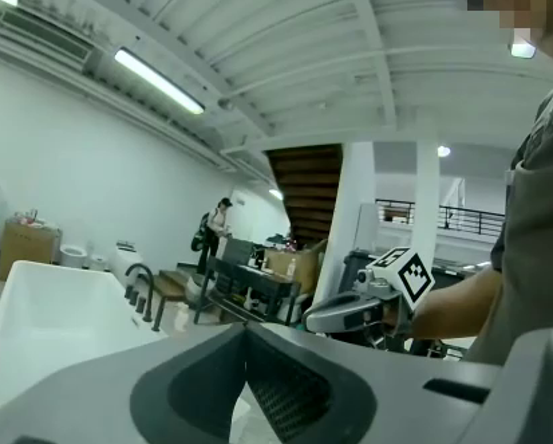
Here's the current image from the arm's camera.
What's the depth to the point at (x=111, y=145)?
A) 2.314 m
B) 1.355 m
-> A
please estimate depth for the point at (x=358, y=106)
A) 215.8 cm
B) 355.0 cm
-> A
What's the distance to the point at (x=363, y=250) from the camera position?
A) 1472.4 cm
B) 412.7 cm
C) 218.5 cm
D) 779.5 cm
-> C
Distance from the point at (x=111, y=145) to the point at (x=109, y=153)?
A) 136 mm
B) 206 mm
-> A
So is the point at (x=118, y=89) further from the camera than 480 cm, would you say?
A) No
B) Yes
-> A
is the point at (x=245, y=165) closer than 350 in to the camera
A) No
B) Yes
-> B
